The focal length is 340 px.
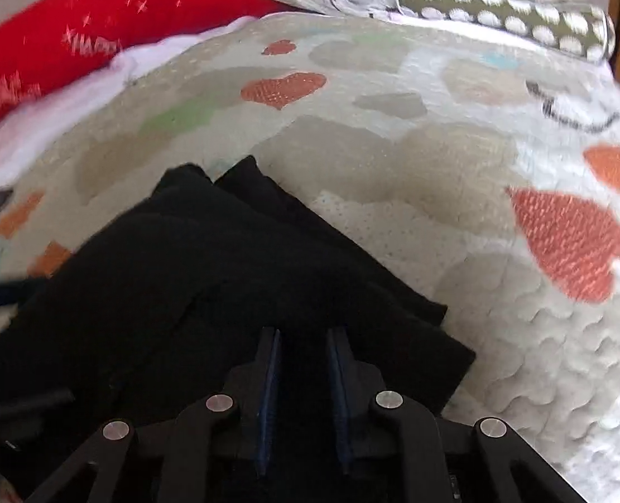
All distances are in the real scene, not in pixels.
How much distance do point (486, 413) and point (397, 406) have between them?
0.257 feet

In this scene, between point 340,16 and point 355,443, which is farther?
point 340,16

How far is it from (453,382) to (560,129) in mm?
261

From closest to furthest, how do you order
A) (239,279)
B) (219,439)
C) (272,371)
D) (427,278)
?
(219,439), (272,371), (239,279), (427,278)

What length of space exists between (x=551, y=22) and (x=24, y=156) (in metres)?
0.848

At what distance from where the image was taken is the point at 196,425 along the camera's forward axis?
6.5 centimetres

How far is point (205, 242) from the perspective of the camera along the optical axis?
0.144 meters

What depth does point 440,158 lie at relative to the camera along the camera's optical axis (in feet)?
0.729

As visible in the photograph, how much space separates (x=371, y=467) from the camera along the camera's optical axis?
0.064 m

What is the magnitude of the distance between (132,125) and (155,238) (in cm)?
26.5

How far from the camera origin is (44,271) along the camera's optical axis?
200 mm

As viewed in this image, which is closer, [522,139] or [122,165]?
[522,139]

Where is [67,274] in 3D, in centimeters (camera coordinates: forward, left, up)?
(14.1, 12.1, -1.2)

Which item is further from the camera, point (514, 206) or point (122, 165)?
point (122, 165)

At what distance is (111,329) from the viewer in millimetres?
124

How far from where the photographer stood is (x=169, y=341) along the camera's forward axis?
0.392 ft

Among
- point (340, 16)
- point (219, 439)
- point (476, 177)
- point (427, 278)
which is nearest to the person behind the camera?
point (219, 439)

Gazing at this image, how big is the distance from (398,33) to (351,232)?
39.6 cm

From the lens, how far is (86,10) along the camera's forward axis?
483 millimetres

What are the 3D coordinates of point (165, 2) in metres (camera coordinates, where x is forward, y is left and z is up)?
(0.538, 0.303, 0.527)

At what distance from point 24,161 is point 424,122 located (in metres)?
0.510

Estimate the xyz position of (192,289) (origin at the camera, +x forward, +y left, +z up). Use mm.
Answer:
(127, 45, -15)

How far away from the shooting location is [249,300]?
12.3 cm
